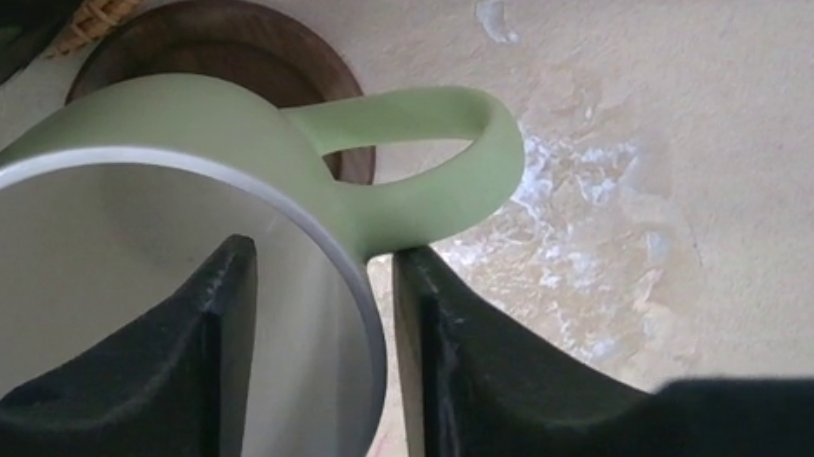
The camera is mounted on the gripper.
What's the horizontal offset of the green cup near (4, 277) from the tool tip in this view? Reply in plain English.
In the left-right direction, the green cup near (4, 277) is displaced from the claw by 0.063 meters left.
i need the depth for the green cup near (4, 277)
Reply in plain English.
From the lens, the green cup near (4, 277) is about 0.148 meters away.
